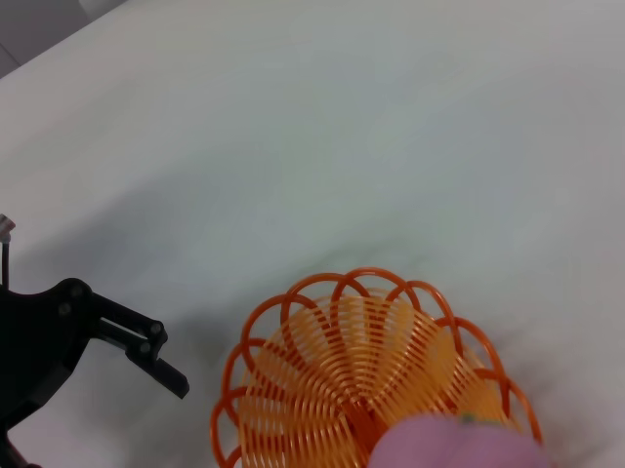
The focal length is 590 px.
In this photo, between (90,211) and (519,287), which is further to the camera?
(90,211)

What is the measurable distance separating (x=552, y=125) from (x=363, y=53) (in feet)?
0.503

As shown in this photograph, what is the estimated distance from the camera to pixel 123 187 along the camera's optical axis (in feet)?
1.427

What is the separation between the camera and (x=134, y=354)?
0.259m

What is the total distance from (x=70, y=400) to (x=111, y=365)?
0.095 ft

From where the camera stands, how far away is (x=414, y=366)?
269 millimetres

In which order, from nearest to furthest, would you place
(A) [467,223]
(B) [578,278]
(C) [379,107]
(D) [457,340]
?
1. (D) [457,340]
2. (B) [578,278]
3. (A) [467,223]
4. (C) [379,107]

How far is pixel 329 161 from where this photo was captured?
0.384 m

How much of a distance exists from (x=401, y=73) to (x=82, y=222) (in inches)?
9.82

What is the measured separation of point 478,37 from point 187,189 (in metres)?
0.224

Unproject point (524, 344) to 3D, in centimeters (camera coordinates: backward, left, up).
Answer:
(-27.8, -9.6, -5.1)

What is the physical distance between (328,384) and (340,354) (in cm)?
1.5

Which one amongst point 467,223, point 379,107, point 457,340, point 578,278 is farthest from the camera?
point 379,107

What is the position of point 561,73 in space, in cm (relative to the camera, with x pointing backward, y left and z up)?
(-36.4, -14.7, 9.9)

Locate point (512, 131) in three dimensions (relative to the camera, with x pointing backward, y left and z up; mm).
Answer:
(-351, -114, 62)

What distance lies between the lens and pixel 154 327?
0.868 ft

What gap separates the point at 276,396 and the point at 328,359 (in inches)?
1.18

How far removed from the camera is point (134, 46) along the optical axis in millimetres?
543

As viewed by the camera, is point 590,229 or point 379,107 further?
point 379,107

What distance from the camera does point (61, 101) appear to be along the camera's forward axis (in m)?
0.529

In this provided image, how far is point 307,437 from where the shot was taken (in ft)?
0.888

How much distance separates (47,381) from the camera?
244mm

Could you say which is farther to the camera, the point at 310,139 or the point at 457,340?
the point at 310,139
